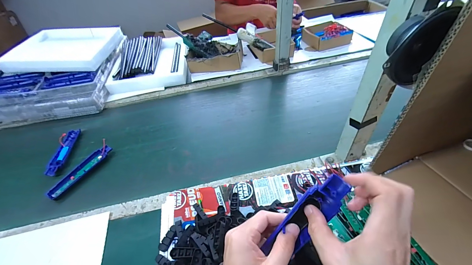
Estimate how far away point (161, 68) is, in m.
0.911
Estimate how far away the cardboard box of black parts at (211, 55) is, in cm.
91.3
